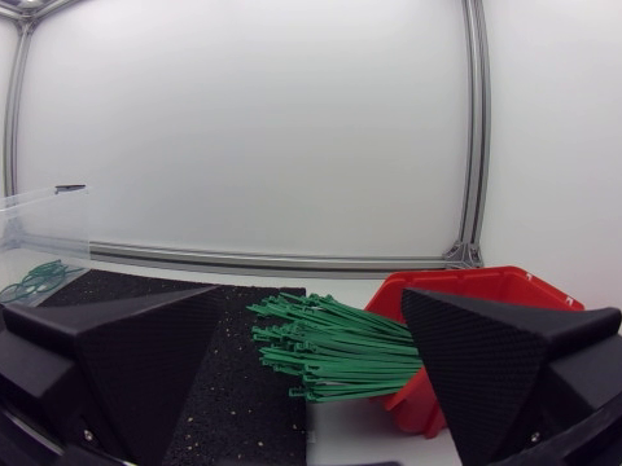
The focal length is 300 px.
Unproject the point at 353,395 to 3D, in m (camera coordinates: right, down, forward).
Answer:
(0.030, 0.118, 0.189)

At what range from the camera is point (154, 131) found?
57.5cm

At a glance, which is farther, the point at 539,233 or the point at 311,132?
the point at 311,132

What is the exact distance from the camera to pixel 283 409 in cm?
25.2

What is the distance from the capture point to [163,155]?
591 mm

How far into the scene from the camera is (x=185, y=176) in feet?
1.98

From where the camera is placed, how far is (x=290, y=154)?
59.4 centimetres

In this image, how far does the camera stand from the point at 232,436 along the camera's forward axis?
211mm

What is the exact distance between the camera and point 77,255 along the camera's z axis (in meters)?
0.46

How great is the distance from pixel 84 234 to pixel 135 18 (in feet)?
1.78

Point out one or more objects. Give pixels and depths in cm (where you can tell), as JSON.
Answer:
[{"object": "red box", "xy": [483, 284], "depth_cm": 32.6}, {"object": "ties", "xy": [334, 350]}]

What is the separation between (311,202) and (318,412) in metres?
0.44

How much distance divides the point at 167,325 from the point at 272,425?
22.6 cm

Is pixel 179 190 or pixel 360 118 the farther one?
pixel 179 190

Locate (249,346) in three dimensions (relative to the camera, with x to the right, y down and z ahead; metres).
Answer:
(-0.078, 0.145, 0.352)

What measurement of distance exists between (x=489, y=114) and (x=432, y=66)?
0.17 meters

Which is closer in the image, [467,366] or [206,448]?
[467,366]

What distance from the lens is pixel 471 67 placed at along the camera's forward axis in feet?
1.70
